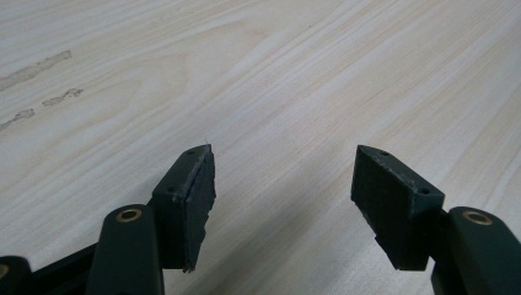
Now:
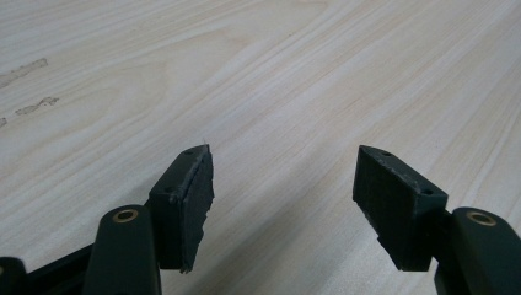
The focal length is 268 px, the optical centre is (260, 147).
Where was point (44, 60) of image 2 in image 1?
[68, 53]
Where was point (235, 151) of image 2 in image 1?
[256, 144]
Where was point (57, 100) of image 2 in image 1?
[81, 91]
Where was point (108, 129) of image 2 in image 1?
[131, 121]
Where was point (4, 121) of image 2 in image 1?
[31, 112]
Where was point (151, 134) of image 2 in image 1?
[173, 126]
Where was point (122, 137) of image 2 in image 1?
[144, 128]
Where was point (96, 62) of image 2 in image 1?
[118, 53]
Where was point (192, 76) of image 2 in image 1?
[212, 68]
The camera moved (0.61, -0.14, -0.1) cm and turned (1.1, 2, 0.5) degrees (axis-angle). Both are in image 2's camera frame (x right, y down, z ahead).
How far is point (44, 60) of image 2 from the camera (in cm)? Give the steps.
In image 1: (68, 53)
Lens distortion: small
Corrected for the turn = (68, 53) rotated by (-1.1, -2, -0.5) degrees = (54, 58)
Shift in x = 54 - 44 = 10 px
Pixels from centre = 54 - 260 = -206 px
Depth = (focal length * move right - pixels from centre * move ahead) / shift = (268 * 0.61 - (-206) * (-0.1)) / 10 = (163.48 - 20.6) / 10 = 142.88 / 10 = 14.3 cm
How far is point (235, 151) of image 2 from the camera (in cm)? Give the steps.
In image 1: (256, 144)
Lens distortion: small
Corrected for the turn = (256, 144) rotated by (-1.1, -2, -0.5) degrees = (247, 149)
Shift in x = 247 - 235 = 12 px
Pixels from centre = 247 - 260 = -13 px
Depth = (focal length * move right - pixels from centre * move ahead) / shift = (268 * 0.61 - (-13) * (-0.1)) / 12 = (163.48 - 1.3) / 12 = 162.18 / 12 = 13.5 cm
